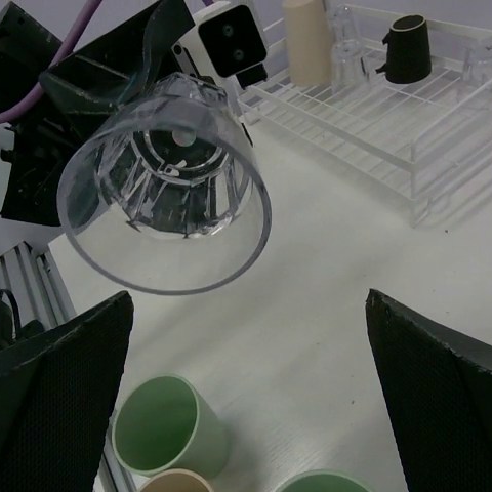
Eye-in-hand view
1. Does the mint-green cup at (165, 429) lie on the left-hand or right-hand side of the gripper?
Left
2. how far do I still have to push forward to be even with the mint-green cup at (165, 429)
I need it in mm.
Approx. 31 mm
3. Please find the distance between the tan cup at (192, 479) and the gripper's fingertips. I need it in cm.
Approx. 20.8 cm
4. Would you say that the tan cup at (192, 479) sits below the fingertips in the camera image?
Yes
